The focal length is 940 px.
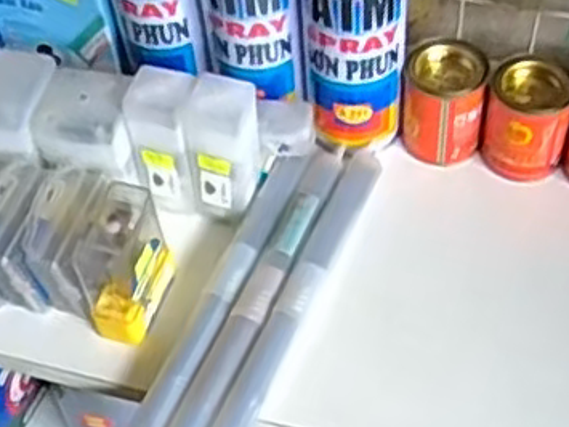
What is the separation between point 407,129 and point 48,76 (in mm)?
238

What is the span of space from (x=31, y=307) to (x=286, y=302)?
160 mm

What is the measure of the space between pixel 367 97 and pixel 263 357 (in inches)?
7.35

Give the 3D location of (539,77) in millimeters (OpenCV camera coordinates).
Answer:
(167, -89, 611)

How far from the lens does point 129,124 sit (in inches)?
23.23

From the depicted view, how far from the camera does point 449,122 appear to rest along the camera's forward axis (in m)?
0.618

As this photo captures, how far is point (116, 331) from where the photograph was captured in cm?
57.1

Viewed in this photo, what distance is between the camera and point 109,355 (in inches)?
22.64

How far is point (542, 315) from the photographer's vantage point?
612 mm

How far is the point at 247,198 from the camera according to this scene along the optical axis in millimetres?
614

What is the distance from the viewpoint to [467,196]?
645 mm

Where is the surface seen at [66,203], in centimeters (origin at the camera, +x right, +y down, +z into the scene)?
(-13.1, -0.6, 57.5)

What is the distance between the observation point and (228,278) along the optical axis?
581 mm

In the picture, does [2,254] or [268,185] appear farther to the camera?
[268,185]

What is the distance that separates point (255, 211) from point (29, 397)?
362 millimetres

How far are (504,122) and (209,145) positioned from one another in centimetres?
19.3

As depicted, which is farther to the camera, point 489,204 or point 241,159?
point 489,204

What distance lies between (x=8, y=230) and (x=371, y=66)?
24.3cm

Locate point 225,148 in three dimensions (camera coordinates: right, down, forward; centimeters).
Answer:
(-3.5, -3.9, 57.6)

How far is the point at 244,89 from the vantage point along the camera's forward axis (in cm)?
57.6
